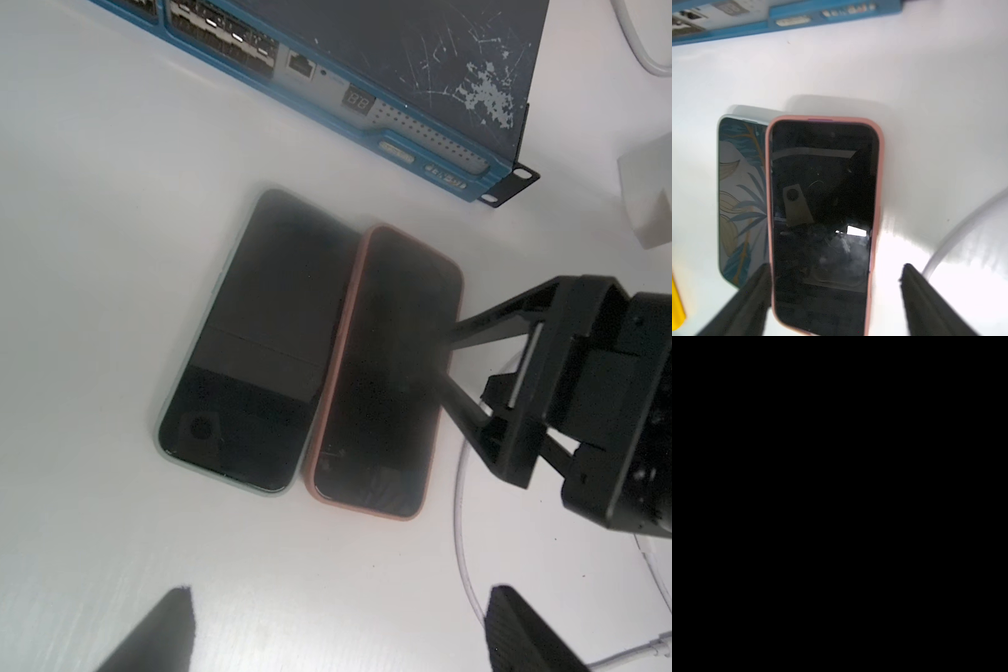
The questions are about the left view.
<question>Is the pale-green-cased phone located at (258,355) less than 10 inches from the gripper's fingertips? Return a boolean.</question>
<answer>True</answer>
<question>Report the distance the pink-cased phone located at (382,414) lies ahead of the fingertips along the gripper's heading.</question>
<answer>The pink-cased phone located at (382,414): 5.4 inches.</answer>
<question>Is the pink-cased phone located at (382,414) rightward of where the gripper currently is? Return a boolean.</question>
<answer>True</answer>
